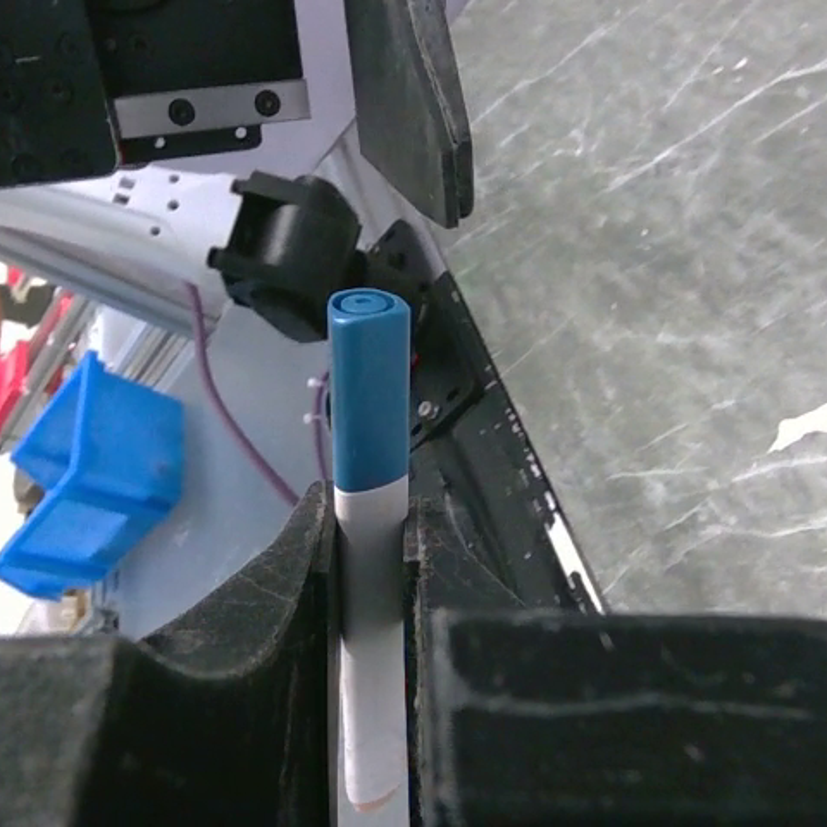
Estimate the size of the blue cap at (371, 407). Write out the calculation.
Physical size ~ 3.1 cm
Opposite edges: (368, 289), (374, 487)
Size in pixels = sqrt((374 - 368)**2 + (487 - 289)**2) = 198 px
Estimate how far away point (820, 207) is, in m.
0.340
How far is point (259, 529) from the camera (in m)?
0.609
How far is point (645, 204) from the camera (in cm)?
41.9
